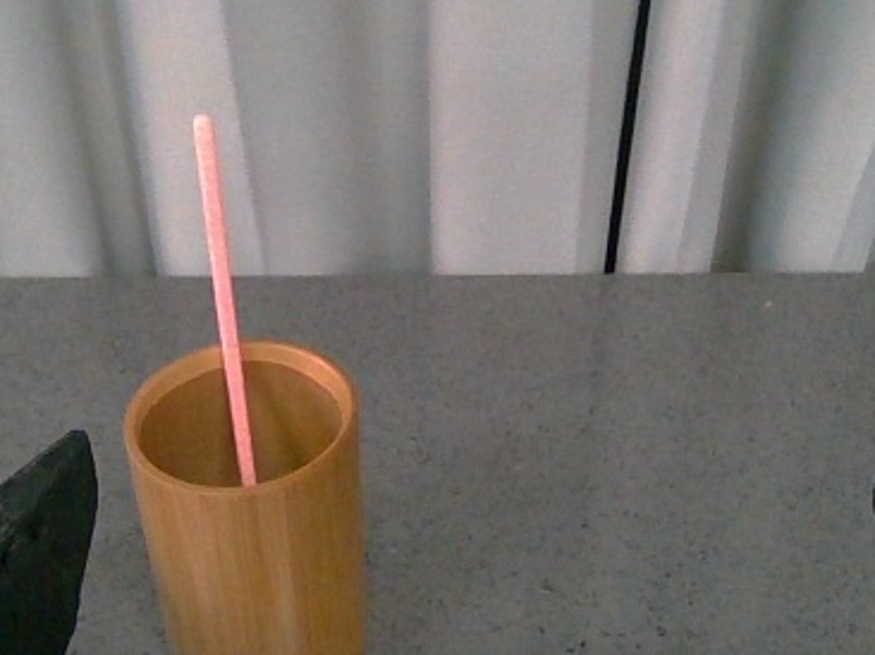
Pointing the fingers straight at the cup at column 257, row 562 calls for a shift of 0.052 m to the left and 0.179 m down.
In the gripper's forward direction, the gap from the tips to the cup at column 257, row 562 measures 0.144 m.
